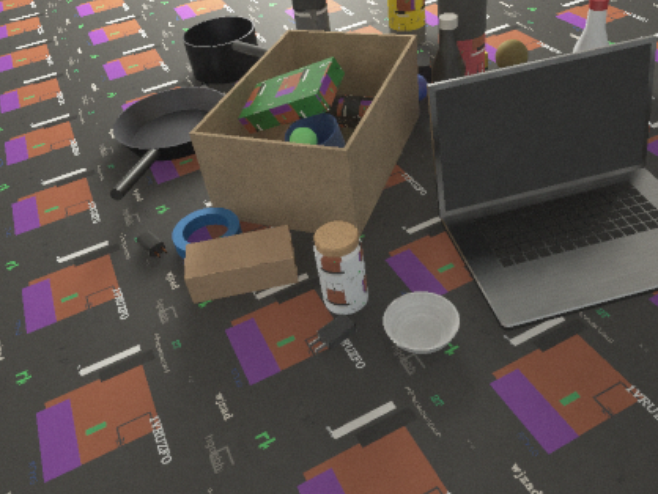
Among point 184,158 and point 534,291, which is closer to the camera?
point 534,291

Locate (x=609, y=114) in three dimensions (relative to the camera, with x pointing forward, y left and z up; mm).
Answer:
(943, -434, 205)

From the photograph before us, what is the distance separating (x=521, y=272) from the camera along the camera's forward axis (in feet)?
2.86

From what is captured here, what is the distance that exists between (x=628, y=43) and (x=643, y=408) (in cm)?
52.0

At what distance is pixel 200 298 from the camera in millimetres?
922

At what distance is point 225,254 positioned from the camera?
0.92m

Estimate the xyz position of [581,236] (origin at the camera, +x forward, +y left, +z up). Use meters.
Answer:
(0.909, -0.371, 0.015)

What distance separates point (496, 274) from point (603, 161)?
29.0cm

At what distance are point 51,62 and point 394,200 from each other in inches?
44.47

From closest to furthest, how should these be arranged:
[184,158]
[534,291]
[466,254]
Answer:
[534,291] < [466,254] < [184,158]

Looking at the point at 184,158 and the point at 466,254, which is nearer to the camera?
the point at 466,254

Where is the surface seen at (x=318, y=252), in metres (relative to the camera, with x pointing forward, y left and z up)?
(0.812, 0.013, -0.007)

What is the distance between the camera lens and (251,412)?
2.552 feet

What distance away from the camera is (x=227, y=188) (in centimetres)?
101.1

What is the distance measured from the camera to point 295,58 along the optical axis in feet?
4.07

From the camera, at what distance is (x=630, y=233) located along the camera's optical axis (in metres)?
0.90

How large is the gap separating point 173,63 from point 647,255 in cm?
118.4

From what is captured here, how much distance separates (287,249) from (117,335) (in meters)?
0.27

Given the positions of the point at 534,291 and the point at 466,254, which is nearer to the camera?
the point at 534,291

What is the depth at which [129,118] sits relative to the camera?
4.295ft

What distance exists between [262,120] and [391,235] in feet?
0.94

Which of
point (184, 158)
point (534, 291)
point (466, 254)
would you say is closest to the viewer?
point (534, 291)

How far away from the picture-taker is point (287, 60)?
121.2 centimetres
